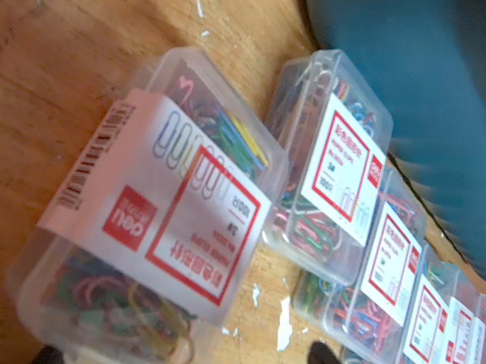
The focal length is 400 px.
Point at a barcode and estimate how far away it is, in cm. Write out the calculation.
Pixel: (68, 198)
Edge pixels: (64, 207), (123, 102)
Apparent size = sqrt((123 - 64)^2 + (207 - 102)^2) = 120 px
True size ≈ 2.7 cm
Distance = focal length * true size / apparent size = 400 * 2.7 / 120 = 9.0 cm
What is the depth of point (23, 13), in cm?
9.2
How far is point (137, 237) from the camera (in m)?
0.087
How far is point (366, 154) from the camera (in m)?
0.147
